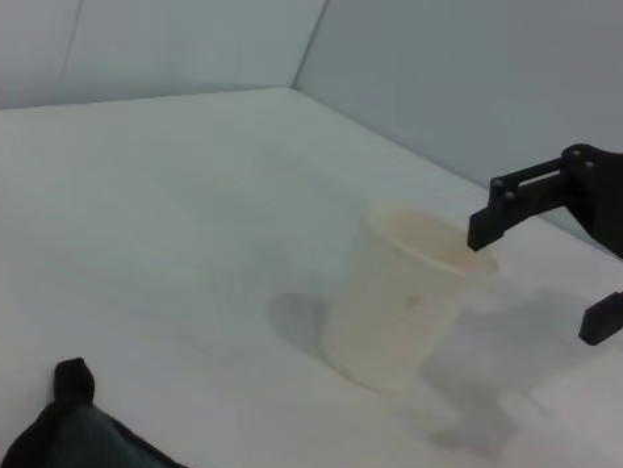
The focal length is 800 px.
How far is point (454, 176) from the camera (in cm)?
84.9
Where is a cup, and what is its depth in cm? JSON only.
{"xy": [400, 304], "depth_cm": 38.1}
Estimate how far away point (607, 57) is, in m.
0.747
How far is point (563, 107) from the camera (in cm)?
77.7
